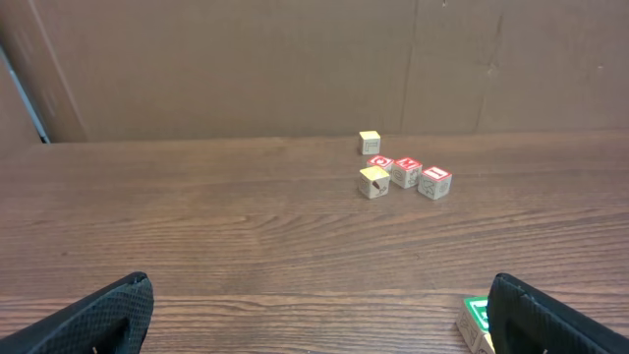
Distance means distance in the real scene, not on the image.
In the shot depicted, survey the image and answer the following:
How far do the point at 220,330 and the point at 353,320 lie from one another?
0.369 ft

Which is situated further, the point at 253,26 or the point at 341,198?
the point at 253,26

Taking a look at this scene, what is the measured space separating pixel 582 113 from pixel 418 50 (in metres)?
0.349

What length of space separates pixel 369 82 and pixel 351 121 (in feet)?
0.264

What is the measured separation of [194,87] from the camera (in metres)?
0.597

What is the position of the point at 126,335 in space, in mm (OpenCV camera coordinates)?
(-48, 40, 80)

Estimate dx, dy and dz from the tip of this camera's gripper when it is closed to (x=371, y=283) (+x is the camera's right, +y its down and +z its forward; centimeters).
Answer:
(5.4, 6.8, 21.1)

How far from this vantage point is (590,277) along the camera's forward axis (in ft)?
0.997

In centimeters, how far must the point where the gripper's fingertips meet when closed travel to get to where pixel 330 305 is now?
20.8

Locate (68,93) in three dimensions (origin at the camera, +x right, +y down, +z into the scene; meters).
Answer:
(-0.485, -0.164, 0.619)

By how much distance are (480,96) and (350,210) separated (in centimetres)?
36.7

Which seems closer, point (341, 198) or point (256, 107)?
point (341, 198)

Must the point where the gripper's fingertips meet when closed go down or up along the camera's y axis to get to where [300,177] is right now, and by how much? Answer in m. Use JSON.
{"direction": "up", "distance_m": 0.034}

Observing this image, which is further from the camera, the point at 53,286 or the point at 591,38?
the point at 591,38

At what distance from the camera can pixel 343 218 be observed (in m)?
0.396

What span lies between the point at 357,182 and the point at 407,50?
258 millimetres

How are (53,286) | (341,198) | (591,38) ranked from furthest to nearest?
(591,38)
(341,198)
(53,286)

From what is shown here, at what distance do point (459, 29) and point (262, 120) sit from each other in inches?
14.97

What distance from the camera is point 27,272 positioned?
1.085 ft

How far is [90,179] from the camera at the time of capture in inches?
19.74

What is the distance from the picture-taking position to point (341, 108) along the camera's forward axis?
0.604m

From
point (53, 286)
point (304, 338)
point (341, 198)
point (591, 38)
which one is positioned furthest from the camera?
point (591, 38)

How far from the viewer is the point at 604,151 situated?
52.7 cm

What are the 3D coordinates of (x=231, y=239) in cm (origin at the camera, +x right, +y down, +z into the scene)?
(-9.7, 7.1, 36.7)

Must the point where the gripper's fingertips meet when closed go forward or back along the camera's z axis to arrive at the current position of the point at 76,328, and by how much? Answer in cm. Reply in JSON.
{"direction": "back", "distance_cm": 3.2}

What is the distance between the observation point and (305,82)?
0.582m

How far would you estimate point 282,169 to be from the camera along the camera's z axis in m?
0.510
